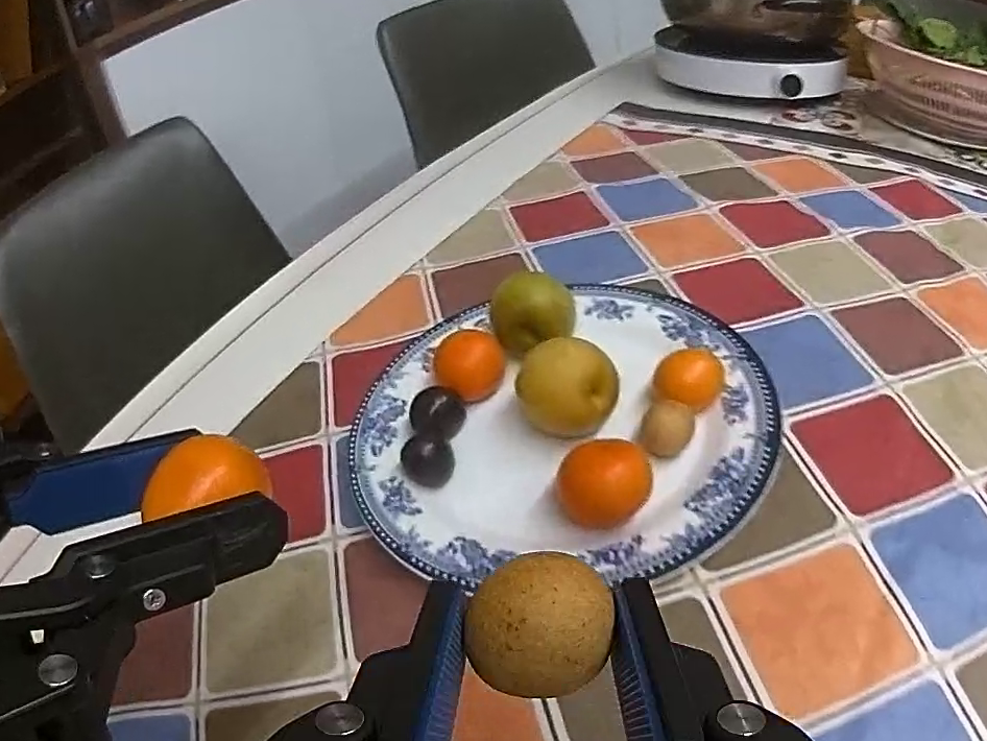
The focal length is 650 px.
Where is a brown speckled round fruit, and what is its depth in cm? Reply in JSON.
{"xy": [542, 626], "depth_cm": 10.0}
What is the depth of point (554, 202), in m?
0.507
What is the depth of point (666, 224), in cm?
46.0
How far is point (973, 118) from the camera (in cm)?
49.1
